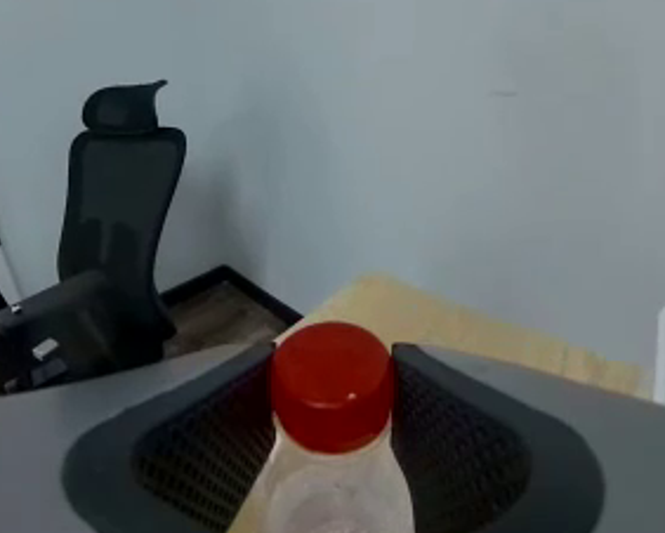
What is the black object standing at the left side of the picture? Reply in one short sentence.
It is an office chair with a headrest.
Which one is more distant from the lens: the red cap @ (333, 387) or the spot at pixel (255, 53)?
the spot at pixel (255, 53)
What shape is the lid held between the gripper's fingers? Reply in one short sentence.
It is a short, round cylinder.
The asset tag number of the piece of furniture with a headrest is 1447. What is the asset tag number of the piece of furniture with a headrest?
Number 1447
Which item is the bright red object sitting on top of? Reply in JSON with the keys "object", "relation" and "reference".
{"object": "red cap", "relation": "on", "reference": "bottle"}
